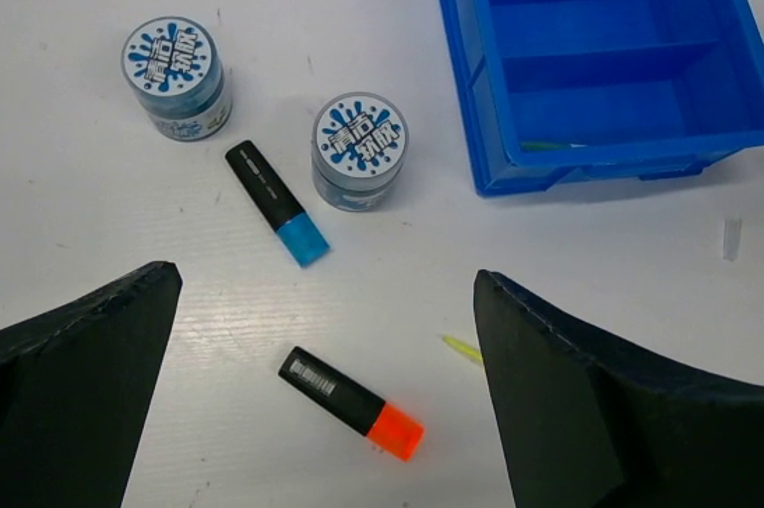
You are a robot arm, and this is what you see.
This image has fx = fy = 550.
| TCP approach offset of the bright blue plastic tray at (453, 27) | 0.314 meters |
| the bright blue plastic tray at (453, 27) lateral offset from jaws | right by 0.090 meters |
